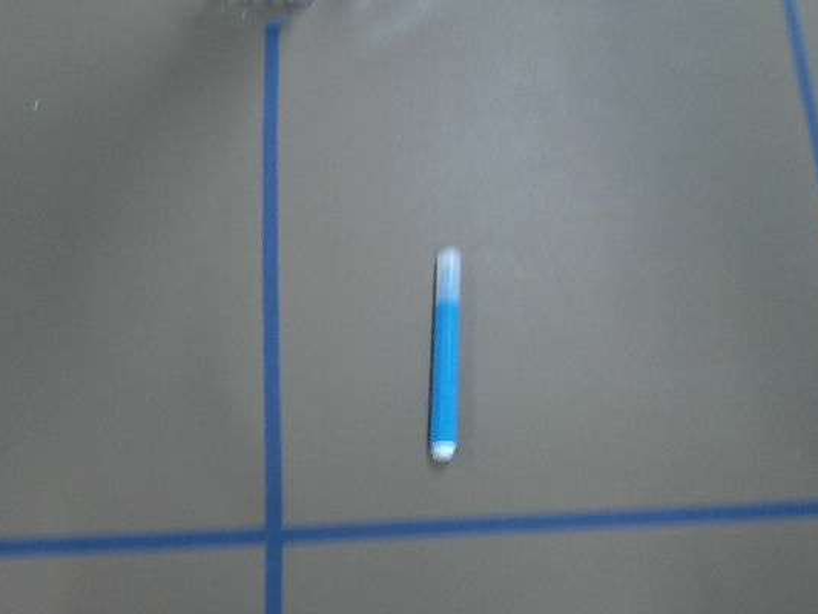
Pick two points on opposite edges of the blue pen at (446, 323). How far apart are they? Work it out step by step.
True span ≈ 14.3 cm
Edge pixels: (443, 461), (448, 249)
Apparent span = √((448 − 443)² + (461 − 249)²) = 212 px
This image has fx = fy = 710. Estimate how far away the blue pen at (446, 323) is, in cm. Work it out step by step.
Depth = focal length × true span / apparent span = 710 × 14.3 / 212 = 47.9 cm
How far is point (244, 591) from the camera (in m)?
0.41
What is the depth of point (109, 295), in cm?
45.9
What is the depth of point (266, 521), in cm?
42.3
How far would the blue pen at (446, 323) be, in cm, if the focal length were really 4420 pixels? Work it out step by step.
Depth = focal length × true span / apparent span = 4420 × 14.3 / 212 = 298.1 cm
